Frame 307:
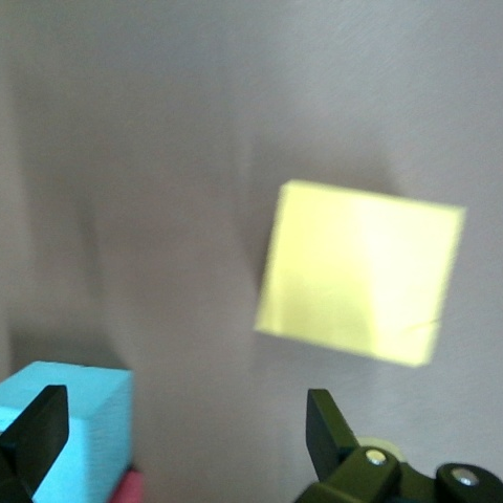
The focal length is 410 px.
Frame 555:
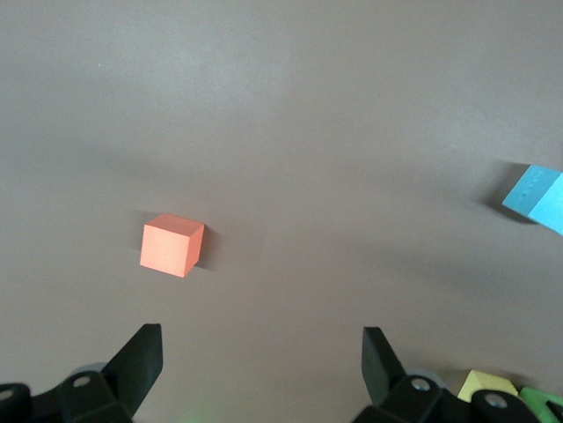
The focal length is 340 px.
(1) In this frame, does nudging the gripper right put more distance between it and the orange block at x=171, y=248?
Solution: Yes.
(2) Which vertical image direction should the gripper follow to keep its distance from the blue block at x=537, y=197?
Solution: Down.
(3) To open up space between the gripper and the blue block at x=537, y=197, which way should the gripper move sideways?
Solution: Left.
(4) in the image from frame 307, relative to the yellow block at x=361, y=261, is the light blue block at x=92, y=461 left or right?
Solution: Left.
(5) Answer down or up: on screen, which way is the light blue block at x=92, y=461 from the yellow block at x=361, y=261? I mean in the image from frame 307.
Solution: Down.
